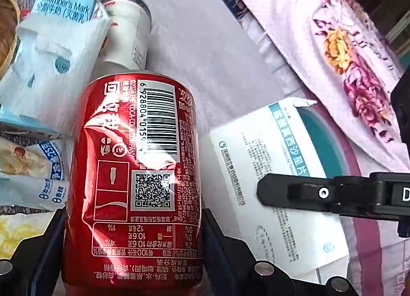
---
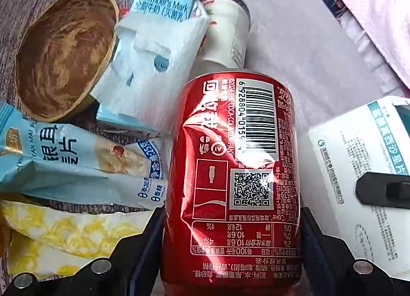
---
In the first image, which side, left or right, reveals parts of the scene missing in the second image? right
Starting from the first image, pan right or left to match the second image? left
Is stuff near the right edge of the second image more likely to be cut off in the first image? no
